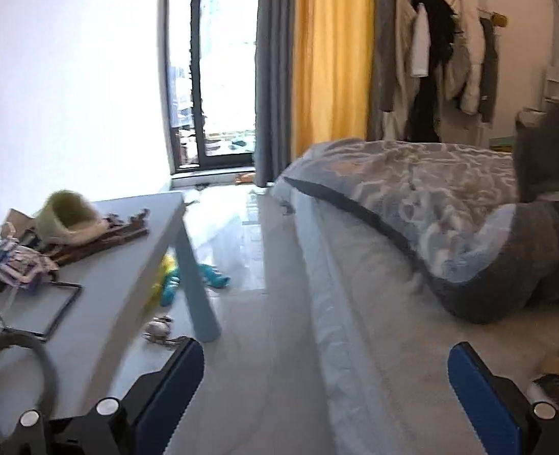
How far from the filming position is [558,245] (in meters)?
0.303

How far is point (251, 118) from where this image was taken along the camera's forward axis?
2.203m

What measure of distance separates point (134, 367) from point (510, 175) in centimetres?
134.1

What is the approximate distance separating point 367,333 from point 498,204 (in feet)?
1.689

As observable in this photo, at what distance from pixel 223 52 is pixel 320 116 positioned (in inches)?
34.42

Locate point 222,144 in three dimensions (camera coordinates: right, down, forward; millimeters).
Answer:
(-441, -631, 2304)

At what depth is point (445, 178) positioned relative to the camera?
0.722 metres

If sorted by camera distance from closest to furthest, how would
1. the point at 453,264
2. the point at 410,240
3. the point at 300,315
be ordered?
the point at 453,264, the point at 410,240, the point at 300,315

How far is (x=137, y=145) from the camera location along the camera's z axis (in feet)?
5.533

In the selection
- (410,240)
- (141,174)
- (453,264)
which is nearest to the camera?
(453,264)

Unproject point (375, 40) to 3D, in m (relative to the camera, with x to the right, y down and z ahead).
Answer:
(0.512, -1.112, 1.543)

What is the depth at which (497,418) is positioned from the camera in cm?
5.8

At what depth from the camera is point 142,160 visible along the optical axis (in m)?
1.754

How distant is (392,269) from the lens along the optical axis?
1.512 feet

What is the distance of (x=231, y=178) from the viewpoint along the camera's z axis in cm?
220.7

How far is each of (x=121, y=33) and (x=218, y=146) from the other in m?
1.193

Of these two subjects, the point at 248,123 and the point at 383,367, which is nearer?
the point at 383,367

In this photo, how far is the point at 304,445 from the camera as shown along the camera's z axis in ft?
1.948

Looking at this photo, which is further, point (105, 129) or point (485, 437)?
point (105, 129)

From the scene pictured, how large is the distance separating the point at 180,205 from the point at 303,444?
62.3cm

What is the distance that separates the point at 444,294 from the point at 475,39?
1.915 m

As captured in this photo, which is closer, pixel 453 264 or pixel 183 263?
pixel 453 264

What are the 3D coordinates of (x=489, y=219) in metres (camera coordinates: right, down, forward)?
(0.269, -0.015, 0.339)
